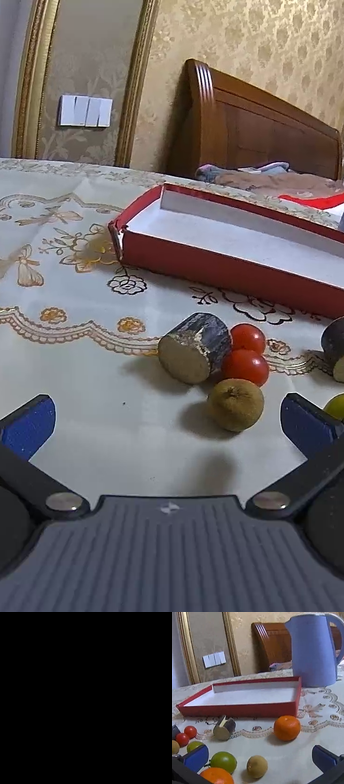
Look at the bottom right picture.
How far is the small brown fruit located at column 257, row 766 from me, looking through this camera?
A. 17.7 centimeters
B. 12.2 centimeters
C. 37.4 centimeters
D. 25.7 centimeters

A

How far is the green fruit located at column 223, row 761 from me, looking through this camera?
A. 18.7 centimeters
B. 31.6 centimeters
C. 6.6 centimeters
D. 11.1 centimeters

A

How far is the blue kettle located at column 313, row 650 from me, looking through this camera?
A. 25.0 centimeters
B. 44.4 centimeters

B

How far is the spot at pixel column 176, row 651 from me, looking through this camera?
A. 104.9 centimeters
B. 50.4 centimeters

A

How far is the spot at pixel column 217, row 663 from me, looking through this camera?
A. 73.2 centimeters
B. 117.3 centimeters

B

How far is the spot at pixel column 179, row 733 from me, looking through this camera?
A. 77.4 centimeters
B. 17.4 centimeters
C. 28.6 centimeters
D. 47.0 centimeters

C

